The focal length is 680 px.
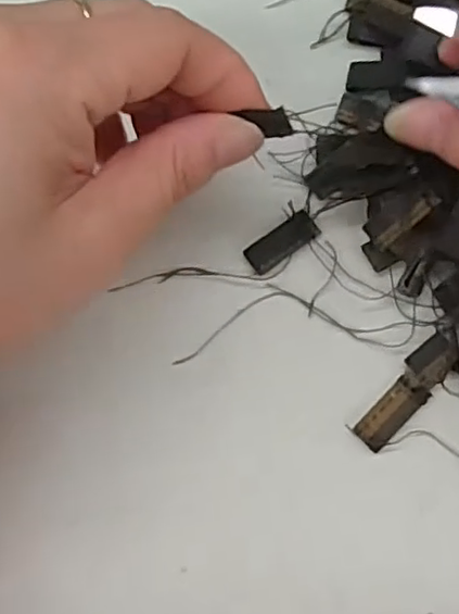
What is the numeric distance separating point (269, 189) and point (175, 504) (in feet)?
0.327

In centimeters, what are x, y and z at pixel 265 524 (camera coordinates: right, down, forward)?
(1.1, 6.4, 20.7)

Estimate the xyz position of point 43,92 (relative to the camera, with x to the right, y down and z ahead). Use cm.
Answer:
(-3.5, -4.1, 12.8)

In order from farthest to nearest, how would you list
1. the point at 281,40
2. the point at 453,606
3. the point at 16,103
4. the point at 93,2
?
the point at 281,40 > the point at 453,606 > the point at 93,2 > the point at 16,103

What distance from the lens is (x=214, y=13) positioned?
22.1 cm

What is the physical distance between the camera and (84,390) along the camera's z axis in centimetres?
20.8

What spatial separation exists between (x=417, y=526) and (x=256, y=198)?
109 mm

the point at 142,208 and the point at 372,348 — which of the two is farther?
the point at 372,348

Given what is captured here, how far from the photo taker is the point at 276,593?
0.203 metres

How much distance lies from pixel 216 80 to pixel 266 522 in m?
0.128

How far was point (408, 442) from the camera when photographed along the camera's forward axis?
7.83 inches

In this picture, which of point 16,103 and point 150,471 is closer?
point 16,103

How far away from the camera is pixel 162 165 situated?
15.7cm

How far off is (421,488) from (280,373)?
0.053 metres

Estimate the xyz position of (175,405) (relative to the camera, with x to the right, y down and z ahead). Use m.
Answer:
(-0.016, 0.030, 0.212)

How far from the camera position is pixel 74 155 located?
0.136 meters

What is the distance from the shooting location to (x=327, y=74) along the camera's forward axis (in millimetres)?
218

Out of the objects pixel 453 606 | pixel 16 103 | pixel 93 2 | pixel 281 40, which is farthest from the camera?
pixel 281 40

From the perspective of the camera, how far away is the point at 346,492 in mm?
205

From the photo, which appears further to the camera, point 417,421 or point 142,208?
point 417,421

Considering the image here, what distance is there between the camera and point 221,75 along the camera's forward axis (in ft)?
0.519

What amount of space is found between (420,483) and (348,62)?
13.5cm

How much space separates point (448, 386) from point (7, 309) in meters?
0.127
